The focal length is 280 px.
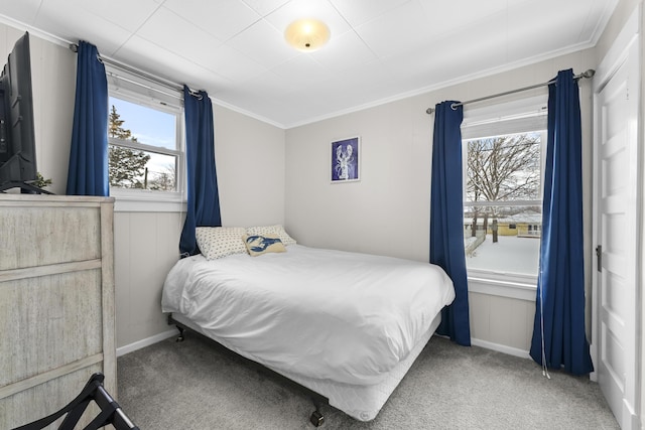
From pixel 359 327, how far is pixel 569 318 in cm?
172

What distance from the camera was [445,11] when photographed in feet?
5.66

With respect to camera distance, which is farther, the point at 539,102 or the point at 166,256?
the point at 166,256

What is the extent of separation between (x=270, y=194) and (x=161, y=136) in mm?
1400

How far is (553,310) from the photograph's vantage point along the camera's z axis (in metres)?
2.07

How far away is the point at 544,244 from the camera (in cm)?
214

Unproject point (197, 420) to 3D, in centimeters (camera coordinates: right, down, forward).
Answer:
(-71, 116, 159)

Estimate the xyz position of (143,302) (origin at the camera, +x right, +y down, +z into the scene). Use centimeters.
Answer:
(-157, 77, 249)

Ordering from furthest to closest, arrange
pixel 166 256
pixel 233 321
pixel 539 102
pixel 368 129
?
pixel 368 129
pixel 166 256
pixel 539 102
pixel 233 321

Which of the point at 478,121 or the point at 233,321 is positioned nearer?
the point at 233,321

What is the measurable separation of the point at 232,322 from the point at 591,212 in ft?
8.55

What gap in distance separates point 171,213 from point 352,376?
86.7 inches

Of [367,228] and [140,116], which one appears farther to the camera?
[367,228]

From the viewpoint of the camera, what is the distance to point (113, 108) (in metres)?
2.39

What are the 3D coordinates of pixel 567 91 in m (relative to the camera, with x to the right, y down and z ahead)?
(1.77, -0.89, 2.04)

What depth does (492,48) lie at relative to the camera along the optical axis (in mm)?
2115

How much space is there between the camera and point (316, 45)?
1.82 m

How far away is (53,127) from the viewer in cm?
202

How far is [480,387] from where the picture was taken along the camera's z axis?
189 cm

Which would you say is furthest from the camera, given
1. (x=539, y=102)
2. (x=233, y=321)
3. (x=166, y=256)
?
(x=166, y=256)

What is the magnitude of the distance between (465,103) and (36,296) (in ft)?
10.1

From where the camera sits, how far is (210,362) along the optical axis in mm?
2203

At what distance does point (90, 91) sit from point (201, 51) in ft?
2.75
